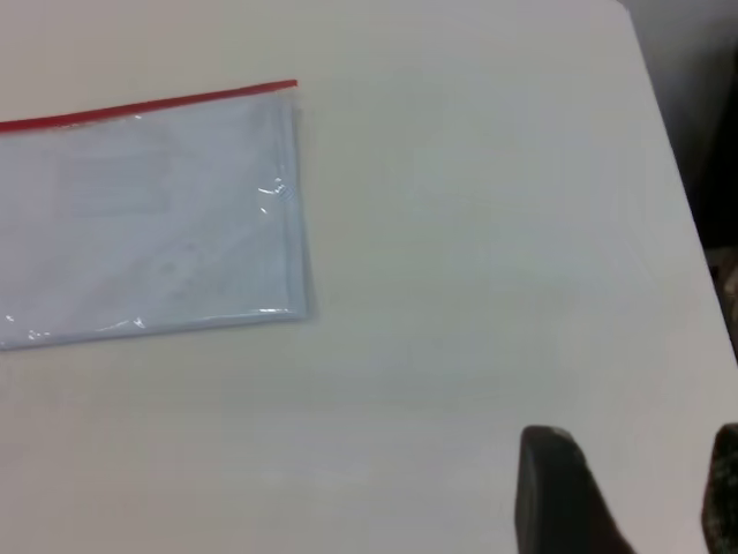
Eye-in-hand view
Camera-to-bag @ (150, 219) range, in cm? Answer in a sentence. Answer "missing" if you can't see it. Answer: Measured from the camera, the bag @ (150, 219) is 54.5 cm away.
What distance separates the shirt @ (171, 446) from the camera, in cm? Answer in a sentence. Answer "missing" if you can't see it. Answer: missing
